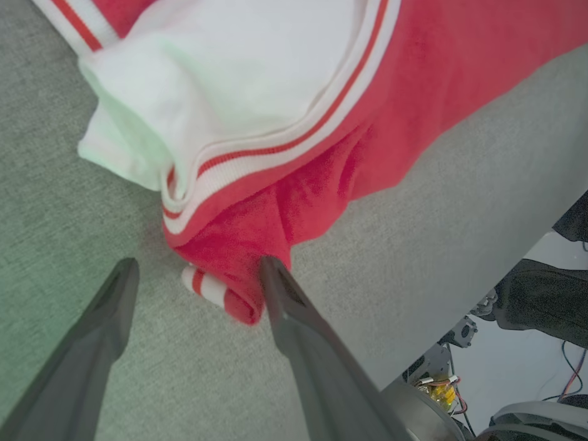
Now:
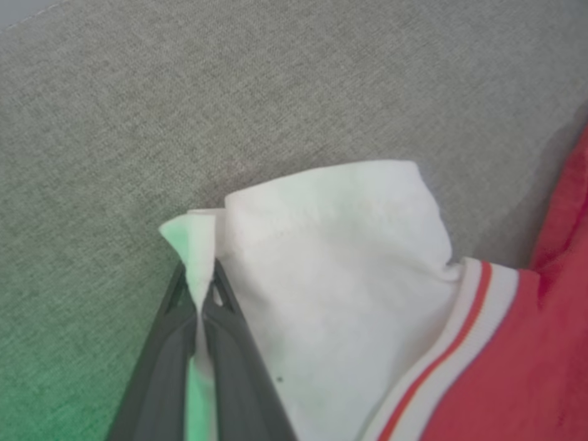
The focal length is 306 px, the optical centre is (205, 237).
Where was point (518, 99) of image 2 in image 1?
out of view
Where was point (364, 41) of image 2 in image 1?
out of view
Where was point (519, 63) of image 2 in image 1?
out of view
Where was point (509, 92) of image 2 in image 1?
out of view
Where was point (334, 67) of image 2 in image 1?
out of view
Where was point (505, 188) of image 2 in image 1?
out of view
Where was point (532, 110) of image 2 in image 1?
out of view
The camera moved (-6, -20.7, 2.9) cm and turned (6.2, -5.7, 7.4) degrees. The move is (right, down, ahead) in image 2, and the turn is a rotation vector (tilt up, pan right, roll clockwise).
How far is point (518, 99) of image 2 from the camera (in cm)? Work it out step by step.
In image 1: out of view, so can't triangulate
Estimated depth ≈ 12.9 cm
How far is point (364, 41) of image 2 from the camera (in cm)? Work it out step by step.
In image 1: out of view, so can't triangulate
Estimated depth ≈ 11.3 cm
